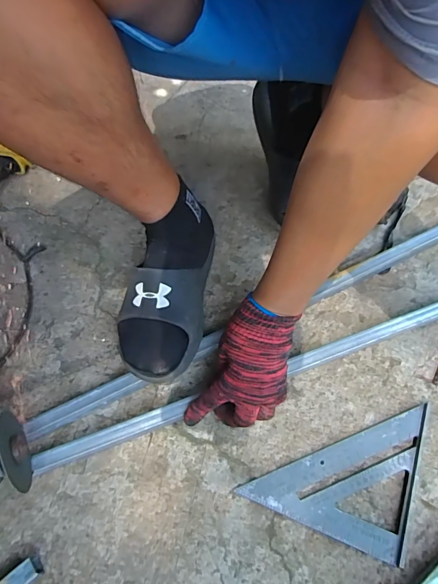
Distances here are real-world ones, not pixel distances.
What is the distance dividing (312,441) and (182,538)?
178 millimetres

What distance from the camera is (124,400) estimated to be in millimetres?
487

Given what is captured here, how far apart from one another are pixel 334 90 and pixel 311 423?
1.159 ft

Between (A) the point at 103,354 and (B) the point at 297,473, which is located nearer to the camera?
(B) the point at 297,473

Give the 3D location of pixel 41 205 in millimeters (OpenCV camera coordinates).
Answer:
(-305, -147, 682)

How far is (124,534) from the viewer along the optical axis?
405 mm

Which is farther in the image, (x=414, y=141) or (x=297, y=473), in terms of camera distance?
(x=297, y=473)

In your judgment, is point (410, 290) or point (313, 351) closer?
point (313, 351)

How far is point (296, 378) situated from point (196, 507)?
0.631 ft

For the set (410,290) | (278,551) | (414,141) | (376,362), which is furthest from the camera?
(410,290)

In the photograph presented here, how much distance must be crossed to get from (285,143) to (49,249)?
15.81 inches

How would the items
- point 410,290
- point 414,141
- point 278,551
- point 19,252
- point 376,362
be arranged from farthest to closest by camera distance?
point 19,252 > point 410,290 > point 376,362 > point 278,551 > point 414,141

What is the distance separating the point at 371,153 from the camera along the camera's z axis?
265mm

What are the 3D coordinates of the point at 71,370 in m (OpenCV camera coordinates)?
(-0.196, 0.105, 0.516)

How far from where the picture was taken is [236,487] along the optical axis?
0.423 meters

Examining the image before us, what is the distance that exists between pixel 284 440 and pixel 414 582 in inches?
7.13

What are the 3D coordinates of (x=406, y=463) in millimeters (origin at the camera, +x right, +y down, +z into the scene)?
(211, 193, 417)

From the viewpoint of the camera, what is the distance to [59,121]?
0.286m

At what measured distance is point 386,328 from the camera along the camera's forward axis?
1.634 feet

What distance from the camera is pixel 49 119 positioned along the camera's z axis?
11.09 inches

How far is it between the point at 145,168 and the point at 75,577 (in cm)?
42.2

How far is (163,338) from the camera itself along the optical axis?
0.464 metres

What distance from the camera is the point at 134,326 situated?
1.602ft
